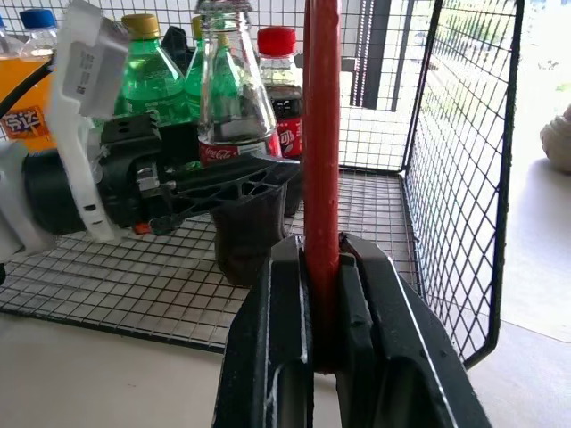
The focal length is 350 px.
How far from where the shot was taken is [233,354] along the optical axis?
60mm

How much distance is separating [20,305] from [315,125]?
27.3 cm

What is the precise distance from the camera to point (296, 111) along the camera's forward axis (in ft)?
0.922

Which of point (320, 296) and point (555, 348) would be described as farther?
point (555, 348)

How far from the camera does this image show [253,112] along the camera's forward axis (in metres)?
0.218

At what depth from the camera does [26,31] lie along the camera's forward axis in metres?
0.329

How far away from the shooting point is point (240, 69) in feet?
0.698

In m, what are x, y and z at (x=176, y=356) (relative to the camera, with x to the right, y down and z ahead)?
(-0.065, 0.088, 0.215)

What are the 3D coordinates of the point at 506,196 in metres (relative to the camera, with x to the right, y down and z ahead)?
(0.089, -0.006, 0.139)

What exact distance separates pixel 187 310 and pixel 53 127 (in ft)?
0.462

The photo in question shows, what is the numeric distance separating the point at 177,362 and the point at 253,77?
18.1 cm

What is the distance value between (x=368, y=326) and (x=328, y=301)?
0.012m

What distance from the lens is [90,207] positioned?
7.05 inches

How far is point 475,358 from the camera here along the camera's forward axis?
14.7 cm

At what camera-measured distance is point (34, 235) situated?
0.184m

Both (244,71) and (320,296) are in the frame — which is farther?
(244,71)

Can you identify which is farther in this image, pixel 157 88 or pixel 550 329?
pixel 157 88

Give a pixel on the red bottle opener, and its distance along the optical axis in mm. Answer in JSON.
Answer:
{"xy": [321, 134], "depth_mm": 68}

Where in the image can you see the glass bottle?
(234, 106)
